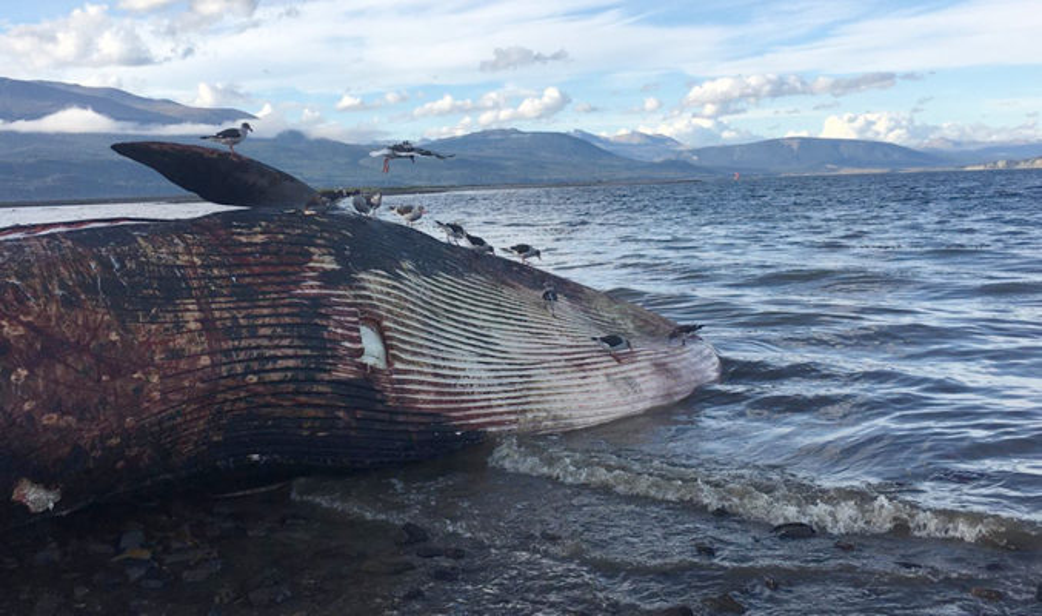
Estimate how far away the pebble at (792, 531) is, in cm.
600.0
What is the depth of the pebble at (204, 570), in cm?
556.6
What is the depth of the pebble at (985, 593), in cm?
494.1
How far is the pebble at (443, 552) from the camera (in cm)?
584.8
